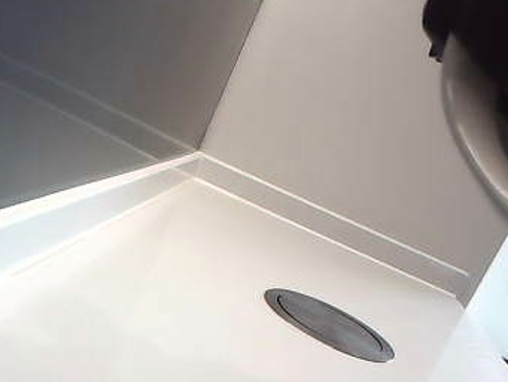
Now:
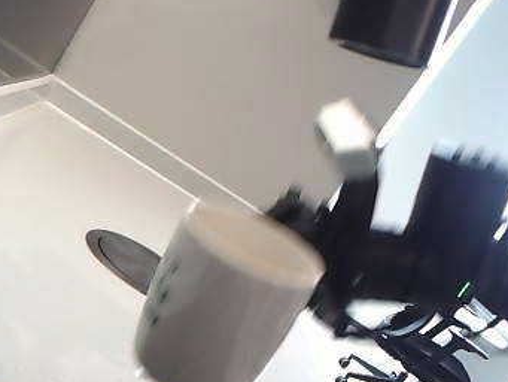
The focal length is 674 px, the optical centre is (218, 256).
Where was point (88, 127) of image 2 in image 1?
[237, 197]
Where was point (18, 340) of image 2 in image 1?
out of view
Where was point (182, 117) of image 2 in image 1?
[331, 170]
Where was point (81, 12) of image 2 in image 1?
[219, 86]
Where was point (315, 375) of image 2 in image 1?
out of view
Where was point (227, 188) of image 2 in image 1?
[389, 237]
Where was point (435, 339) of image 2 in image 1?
out of view
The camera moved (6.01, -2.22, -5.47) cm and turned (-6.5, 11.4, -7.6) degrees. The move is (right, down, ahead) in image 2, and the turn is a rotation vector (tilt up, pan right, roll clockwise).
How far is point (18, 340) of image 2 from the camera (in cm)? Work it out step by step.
In image 1: out of view, so can't triangulate
Depth by eye ≈ 56.2 cm
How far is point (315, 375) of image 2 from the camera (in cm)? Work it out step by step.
In image 1: out of view, so can't triangulate
Depth by eye ≈ 93.6 cm
